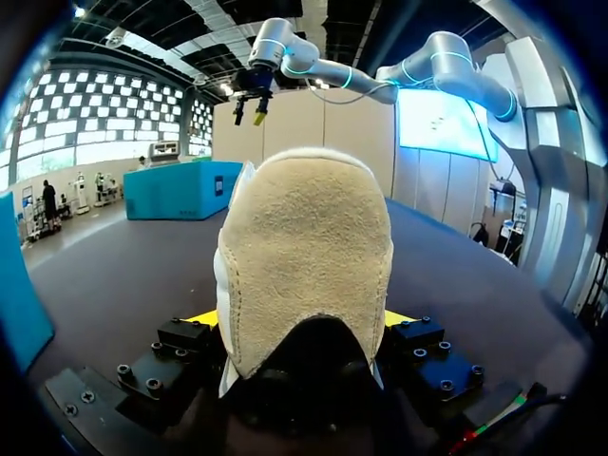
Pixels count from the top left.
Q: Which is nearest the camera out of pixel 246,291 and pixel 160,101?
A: pixel 246,291
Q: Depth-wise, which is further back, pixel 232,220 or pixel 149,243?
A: pixel 149,243
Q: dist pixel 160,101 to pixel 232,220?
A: 316.9 in
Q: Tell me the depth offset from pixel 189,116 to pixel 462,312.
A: -210.4 in
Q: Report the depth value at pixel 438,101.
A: 50.5 in
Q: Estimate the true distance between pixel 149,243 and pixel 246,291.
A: 13.6 in
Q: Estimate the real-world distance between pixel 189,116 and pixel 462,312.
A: 316.0 in
